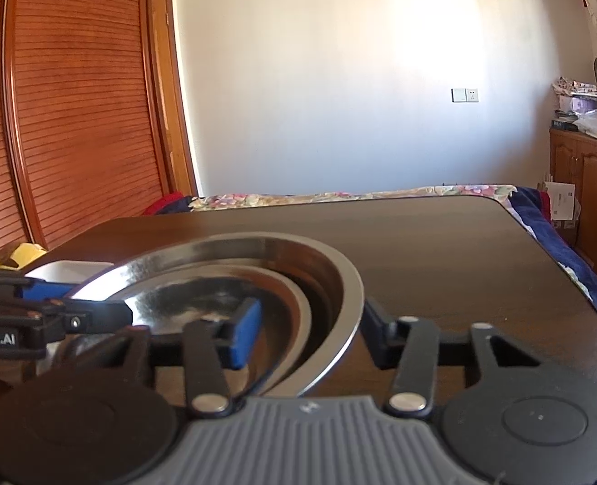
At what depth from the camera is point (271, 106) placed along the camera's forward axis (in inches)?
83.93

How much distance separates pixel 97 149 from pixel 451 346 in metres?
1.288

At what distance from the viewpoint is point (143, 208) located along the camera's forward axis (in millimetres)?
1305

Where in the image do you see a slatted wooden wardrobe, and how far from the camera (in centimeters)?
(59, 110), 85.0 centimeters

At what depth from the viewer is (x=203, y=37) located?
2.063 metres

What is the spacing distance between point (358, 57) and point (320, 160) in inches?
28.44

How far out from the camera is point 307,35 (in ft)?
6.150

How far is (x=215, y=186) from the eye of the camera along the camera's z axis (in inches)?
98.14

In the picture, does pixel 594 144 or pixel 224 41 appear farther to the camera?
pixel 224 41

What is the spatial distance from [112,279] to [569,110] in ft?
7.127

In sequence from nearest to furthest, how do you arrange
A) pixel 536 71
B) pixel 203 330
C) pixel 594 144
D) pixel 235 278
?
pixel 203 330, pixel 235 278, pixel 594 144, pixel 536 71

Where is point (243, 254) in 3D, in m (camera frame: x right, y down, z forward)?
(-0.031, 0.007, 0.190)

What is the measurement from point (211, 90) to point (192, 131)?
1.165 feet

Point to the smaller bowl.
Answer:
[287,291]

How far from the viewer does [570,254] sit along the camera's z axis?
29.68 inches

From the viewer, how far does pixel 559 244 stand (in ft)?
2.729

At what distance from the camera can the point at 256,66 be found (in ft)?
6.726

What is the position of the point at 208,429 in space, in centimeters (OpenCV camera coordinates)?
(-1.6, 3.2, 5.0)

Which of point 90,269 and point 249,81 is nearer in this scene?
point 90,269

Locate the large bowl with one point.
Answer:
(341,273)
